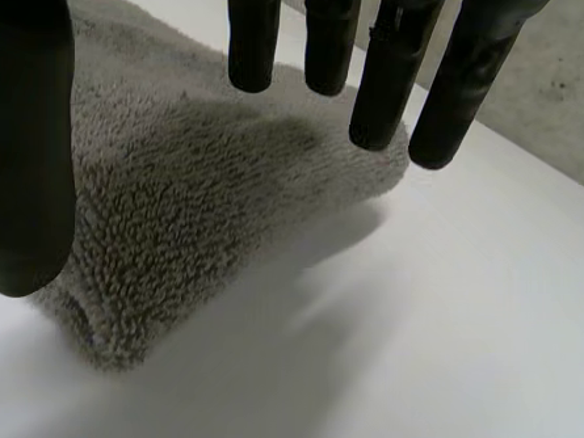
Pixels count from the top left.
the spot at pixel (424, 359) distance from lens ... 212 mm.
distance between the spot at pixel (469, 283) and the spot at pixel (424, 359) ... 78 mm.
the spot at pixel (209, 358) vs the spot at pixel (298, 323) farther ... The spot at pixel (298, 323).
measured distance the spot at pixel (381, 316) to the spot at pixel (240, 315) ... 67 mm.
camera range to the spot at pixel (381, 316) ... 223 mm.
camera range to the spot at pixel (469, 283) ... 277 mm.
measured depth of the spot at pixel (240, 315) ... 187 mm.
